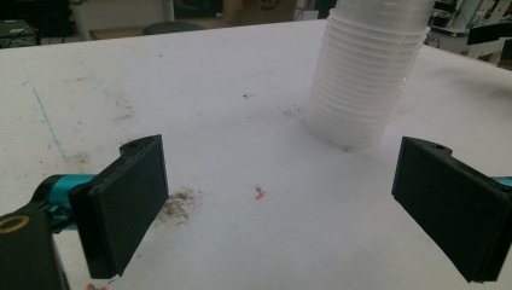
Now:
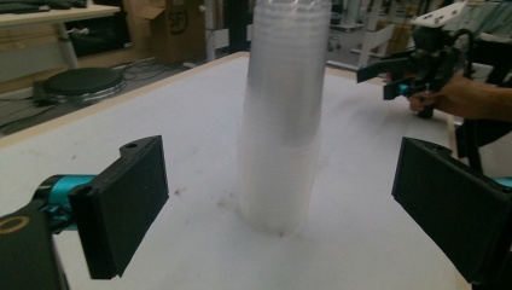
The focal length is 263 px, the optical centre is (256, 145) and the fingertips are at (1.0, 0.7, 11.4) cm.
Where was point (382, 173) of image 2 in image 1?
[473, 131]
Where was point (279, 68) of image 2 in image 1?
out of view
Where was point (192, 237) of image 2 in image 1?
[253, 129]
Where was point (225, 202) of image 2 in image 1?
[291, 113]
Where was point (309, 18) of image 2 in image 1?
out of view
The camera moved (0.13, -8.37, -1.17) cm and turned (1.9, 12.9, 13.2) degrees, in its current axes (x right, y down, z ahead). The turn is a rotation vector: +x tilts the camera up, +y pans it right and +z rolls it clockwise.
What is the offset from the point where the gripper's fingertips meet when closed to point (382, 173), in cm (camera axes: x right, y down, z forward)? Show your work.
Same point in image 1: (473, 131)
Lens distortion: small
Corrected for the turn = (473, 131) rotated by (-1.9, -12.9, -13.2) degrees = (381, 105)
Disparity in y = 105 - 173 = -68 px
Pixels from centre = 105 - 145 = -40 px
Depth = (focal length * move down - pixels from centre * move ahead) / disparity = (263 * (-8.37) - (-40) * (-1.17)) / (-68) = (-2201.31 - 46.8) / (-68) = -2248.11 / (-68) = 33.1 cm
Right of the camera ≈ 16.0 cm
Down from the camera ≈ 3.6 cm
From the fingertips = (right, down, depth) - fingertips = (16.0, 3.6, 33.1) - (1.0, 0.7, 11.4) = (15.0, 2.9, 21.7) cm
Would closing now pinch that exact spot? no
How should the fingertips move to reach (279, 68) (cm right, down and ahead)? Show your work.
Same point in image 1: out of view, so can't triangulate
Depth by eye ≈ 17.2 cm
Right of the camera = (x - centre x) * depth / focal length = (279 - 256) * 17.2 / 263 = 1.5 cm
Down from the camera = (y - centre y) * depth / focal length = (68 - 145) * 17.2 / 263 = -5.0 cm
From the fingertips = (right, down, depth) - fingertips = (1.5, -5.0, 17.2) - (1.0, 0.7, 11.4) = (0.5, -5.7, 5.8) cm
Would closing now pinch that exact spot? no
